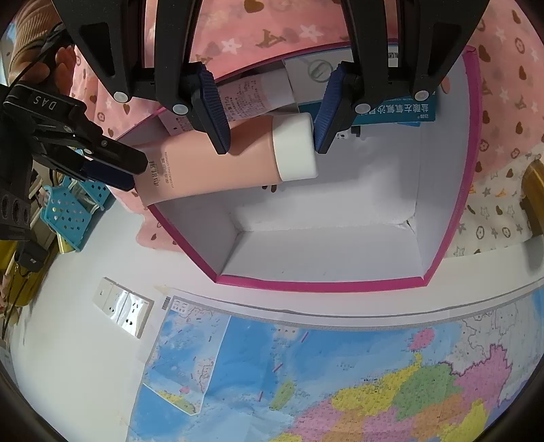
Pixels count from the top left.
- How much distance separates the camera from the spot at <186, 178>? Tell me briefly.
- The spot at <186, 178> sits 14.6 centimetres from the camera.
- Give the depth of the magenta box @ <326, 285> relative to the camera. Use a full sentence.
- By my estimate, the magenta box @ <326, 285> is 23.4 centimetres from the camera.
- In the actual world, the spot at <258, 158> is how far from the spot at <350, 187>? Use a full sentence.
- The spot at <350, 187> lies at a distance from the spot at <258, 158> of about 16.3 centimetres.
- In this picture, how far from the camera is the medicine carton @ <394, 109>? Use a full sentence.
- The camera is separated from the medicine carton @ <394, 109> by 13.0 centimetres.
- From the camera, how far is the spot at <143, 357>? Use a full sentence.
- From the lens, the spot at <143, 357> is about 24.0 centimetres away.
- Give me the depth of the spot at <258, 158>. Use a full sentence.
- The z-distance from the camera to the spot at <258, 158> is 12.1 centimetres.
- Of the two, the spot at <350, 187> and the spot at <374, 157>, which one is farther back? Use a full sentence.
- Of the spot at <350, 187> and the spot at <374, 157>, the one farther from the camera is the spot at <350, 187>.
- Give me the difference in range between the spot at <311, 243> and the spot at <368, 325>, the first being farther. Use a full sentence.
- Depth-wise, the spot at <311, 243> exceeds the spot at <368, 325> by 7.6 centimetres.
